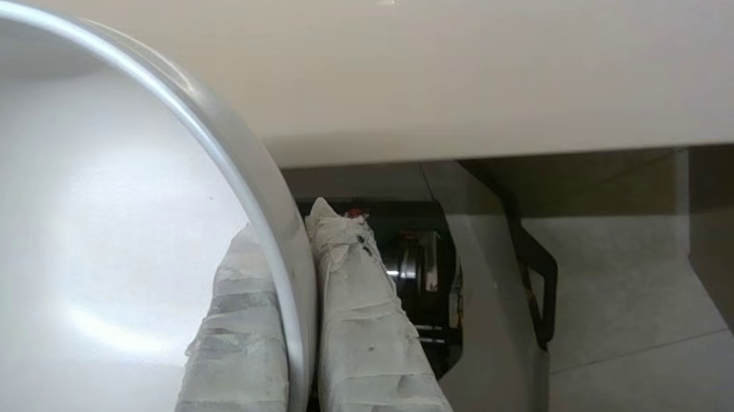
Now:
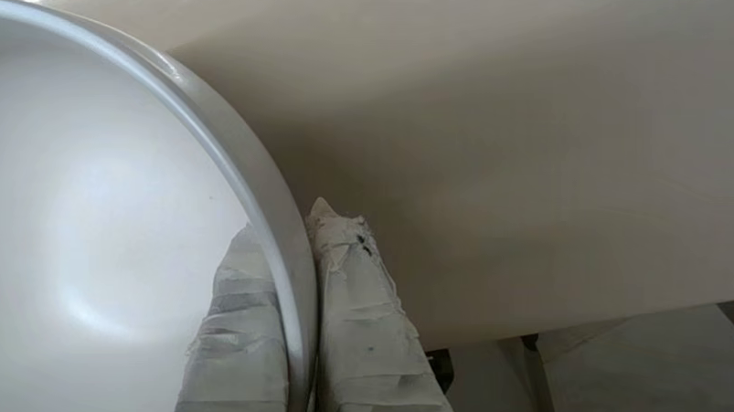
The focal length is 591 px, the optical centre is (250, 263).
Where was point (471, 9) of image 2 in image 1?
out of view
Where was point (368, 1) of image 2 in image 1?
out of view
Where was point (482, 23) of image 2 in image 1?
out of view
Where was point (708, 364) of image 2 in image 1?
[710, 409]
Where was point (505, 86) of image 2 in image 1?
out of view
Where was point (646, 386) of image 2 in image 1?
out of view
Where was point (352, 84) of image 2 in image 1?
out of view
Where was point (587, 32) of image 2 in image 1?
out of view
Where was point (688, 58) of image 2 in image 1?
out of view
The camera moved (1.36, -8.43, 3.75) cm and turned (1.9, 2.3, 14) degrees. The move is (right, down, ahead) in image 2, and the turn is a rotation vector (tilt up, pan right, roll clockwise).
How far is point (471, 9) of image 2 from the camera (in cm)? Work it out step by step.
In image 1: out of view, so can't triangulate
Depth by eye ≈ 14.3 cm
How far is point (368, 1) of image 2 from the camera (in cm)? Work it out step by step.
In image 1: out of view, so can't triangulate
Depth by eye ≈ 14.9 cm
